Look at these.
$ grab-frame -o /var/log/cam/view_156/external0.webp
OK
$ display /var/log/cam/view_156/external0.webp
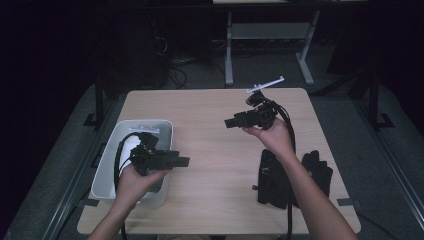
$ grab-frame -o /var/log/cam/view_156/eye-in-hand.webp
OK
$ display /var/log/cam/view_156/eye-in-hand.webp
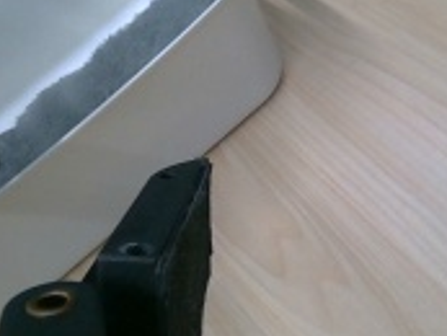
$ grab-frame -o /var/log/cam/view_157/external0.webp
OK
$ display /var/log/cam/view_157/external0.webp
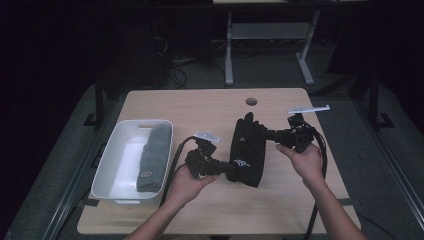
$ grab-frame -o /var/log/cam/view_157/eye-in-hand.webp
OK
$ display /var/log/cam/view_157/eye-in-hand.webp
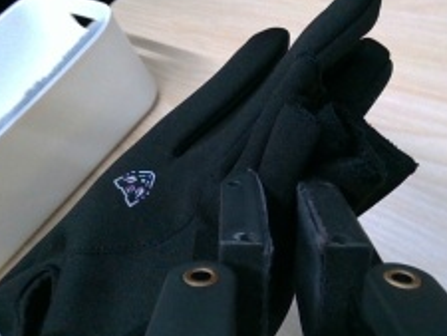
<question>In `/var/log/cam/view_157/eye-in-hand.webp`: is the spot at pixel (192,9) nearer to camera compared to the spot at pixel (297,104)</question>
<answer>no</answer>
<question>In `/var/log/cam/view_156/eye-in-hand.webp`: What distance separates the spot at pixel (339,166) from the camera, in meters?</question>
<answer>0.323 m</answer>
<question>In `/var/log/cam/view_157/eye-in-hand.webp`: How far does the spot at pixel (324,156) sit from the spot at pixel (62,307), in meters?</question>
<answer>0.080 m</answer>
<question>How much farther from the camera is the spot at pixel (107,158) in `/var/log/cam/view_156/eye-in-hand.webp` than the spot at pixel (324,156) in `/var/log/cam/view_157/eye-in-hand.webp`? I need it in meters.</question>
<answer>0.209 m</answer>
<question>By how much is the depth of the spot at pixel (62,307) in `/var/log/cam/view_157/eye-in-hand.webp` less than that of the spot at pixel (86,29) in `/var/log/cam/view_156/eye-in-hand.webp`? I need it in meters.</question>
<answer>0.351 m</answer>
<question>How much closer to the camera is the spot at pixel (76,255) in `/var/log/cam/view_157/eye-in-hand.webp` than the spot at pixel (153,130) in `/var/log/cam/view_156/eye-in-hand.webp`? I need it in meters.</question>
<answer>0.193 m</answer>
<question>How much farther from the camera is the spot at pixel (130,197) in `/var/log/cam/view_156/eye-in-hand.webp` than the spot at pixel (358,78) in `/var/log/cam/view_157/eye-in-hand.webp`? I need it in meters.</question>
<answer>0.224 m</answer>
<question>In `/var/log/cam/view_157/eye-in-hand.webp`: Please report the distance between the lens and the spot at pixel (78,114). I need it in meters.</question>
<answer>0.359 m</answer>
